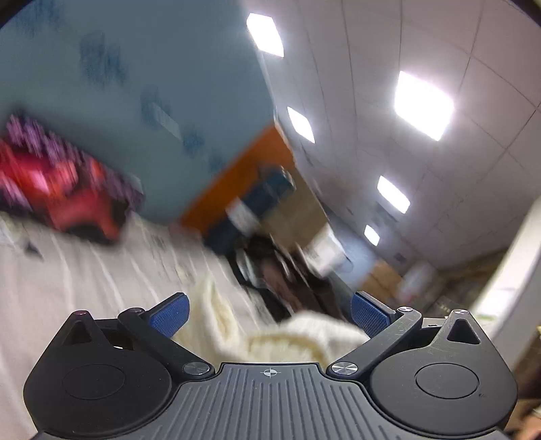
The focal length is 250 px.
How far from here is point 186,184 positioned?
0.338 m

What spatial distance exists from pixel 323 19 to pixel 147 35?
2696 mm

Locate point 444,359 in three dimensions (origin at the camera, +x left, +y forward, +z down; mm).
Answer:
(-48, 52, 36)

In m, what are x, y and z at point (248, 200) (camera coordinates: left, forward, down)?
(0.050, 0.509, -0.063)

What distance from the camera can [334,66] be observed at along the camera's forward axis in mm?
2454

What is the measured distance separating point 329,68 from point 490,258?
11.056 ft

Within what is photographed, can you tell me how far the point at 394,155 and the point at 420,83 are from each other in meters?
1.418

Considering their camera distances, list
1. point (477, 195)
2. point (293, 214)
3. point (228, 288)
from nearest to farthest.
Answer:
point (228, 288) < point (293, 214) < point (477, 195)

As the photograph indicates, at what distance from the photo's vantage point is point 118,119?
17.4 cm

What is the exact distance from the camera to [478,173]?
1868 millimetres

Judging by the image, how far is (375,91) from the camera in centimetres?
231.7

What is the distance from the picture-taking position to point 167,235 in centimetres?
36.7

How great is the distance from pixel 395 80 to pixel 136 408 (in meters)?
2.699

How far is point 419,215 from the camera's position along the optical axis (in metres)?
3.598

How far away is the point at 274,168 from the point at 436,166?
9.096 ft

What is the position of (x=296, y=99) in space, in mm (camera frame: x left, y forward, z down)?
(-394, 3895, -2259)

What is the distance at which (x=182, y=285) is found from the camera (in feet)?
0.965

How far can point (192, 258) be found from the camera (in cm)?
39.2

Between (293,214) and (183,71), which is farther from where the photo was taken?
(293,214)

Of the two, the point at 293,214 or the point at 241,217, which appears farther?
the point at 293,214

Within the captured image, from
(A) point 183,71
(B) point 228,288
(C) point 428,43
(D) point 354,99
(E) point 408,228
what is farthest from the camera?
(E) point 408,228

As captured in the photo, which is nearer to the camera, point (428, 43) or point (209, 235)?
point (209, 235)

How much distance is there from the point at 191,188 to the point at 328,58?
293.0 cm
